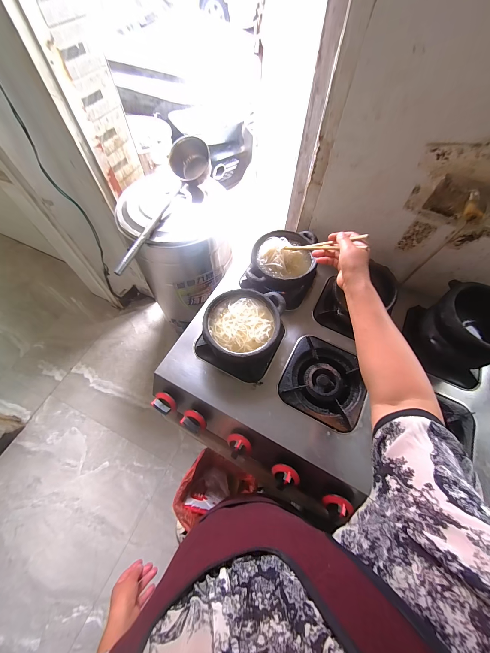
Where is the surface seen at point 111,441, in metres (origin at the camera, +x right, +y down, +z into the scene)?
(-0.681, 0.587, 1.262)

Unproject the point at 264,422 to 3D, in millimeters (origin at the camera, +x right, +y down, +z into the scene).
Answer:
(40, 200, 515)

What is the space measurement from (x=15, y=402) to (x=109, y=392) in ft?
1.604

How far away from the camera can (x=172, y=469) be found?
48.54 inches

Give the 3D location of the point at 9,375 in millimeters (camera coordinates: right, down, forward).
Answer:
(-1344, 278, 1410)

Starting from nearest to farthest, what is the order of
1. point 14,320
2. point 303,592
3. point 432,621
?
point 432,621 < point 303,592 < point 14,320

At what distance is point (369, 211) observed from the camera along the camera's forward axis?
0.602 meters

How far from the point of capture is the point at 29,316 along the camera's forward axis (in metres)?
1.491

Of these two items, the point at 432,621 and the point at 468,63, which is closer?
the point at 432,621

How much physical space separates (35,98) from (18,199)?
483mm

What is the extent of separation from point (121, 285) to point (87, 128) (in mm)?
843

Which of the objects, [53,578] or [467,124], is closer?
[467,124]

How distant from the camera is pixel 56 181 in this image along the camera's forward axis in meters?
0.942

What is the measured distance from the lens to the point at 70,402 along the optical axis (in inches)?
53.83

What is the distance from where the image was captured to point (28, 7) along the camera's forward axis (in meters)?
0.639

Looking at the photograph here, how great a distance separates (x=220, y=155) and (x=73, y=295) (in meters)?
1.786

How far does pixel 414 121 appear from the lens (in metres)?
0.449

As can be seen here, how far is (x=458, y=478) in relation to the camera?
9.12 inches

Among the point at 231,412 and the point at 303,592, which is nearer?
the point at 303,592

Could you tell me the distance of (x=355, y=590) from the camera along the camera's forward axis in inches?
7.56

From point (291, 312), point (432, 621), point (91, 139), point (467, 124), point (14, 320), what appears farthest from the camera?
point (14, 320)

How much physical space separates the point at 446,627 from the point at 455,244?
2.269 feet

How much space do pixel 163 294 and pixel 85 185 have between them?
0.534 metres
